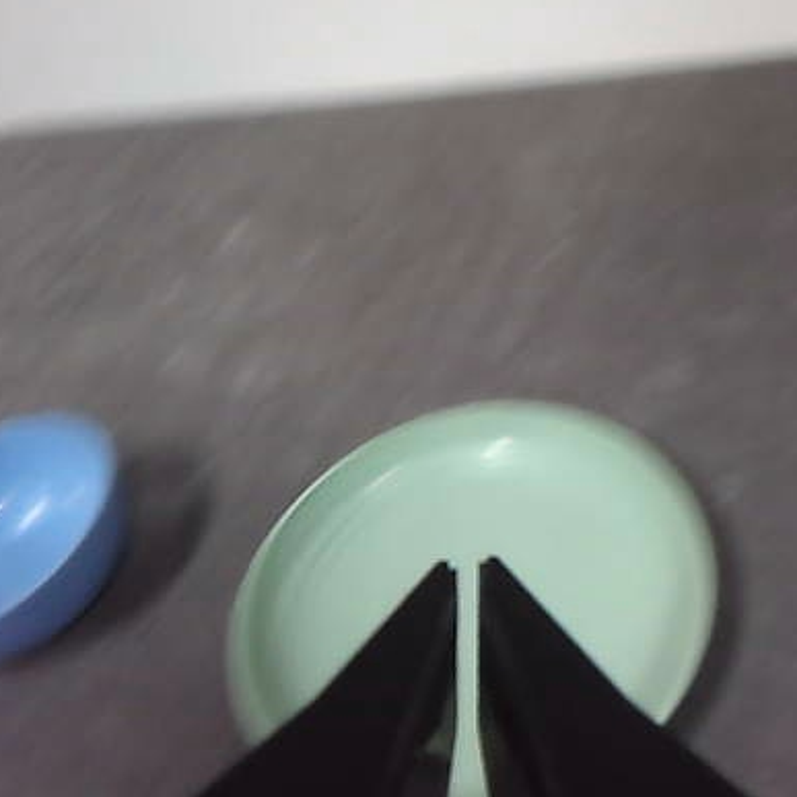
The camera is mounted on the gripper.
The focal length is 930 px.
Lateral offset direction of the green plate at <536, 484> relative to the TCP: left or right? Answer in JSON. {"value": "right"}
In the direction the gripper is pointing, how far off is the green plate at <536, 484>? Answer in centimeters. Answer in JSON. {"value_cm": 28.9}
